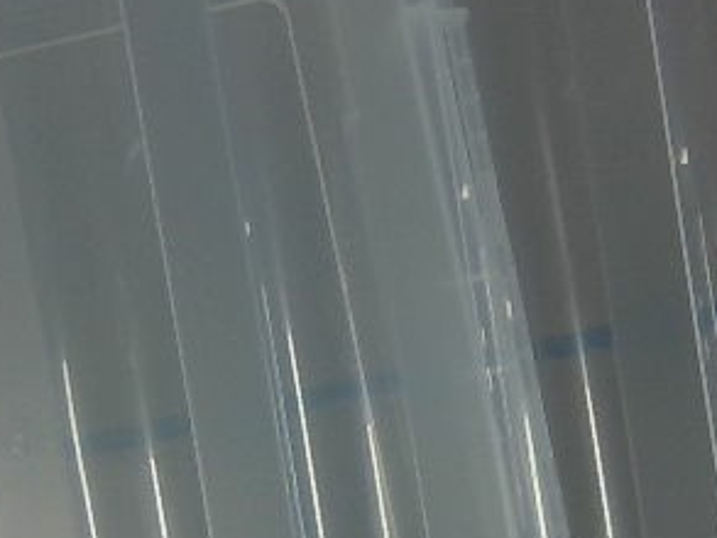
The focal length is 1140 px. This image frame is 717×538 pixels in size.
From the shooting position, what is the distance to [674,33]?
1.644ft

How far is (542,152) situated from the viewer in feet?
1.639

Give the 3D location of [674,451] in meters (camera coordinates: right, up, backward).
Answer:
(0.139, -0.080, -0.496)

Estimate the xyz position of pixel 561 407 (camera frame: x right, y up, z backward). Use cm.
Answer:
(8.9, -6.1, -49.7)

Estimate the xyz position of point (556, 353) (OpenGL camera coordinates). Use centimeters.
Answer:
(8.7, -3.7, -49.7)

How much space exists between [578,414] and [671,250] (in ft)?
0.270

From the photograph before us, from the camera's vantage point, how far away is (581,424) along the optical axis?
0.497 m

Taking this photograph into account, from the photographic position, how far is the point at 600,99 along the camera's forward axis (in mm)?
500

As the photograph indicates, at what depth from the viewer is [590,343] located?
49.7 cm

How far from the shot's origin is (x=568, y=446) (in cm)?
49.6

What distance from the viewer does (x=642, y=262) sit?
49.9 cm

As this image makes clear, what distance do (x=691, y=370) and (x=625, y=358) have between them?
0.030m

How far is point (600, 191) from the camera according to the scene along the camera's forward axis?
1.638 ft

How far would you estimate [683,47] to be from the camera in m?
0.501
